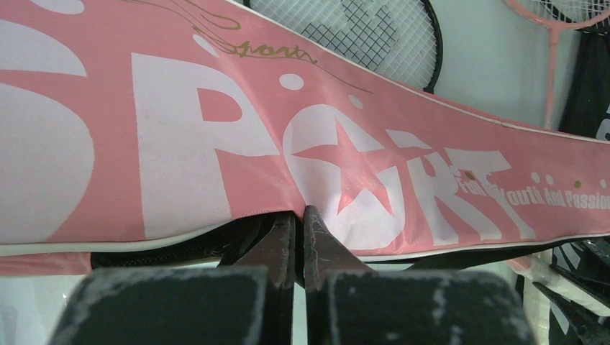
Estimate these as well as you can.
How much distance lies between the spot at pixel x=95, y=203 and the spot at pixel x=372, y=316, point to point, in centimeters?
11.1 centimeters.
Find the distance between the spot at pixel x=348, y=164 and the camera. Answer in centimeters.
18.2 centimeters.
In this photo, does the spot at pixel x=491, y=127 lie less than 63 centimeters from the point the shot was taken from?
Yes.
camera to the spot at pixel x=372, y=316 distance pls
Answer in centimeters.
3.1 centimeters.
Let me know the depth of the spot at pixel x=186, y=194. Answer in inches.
4.7 inches.
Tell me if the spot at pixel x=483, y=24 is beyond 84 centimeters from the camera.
No.
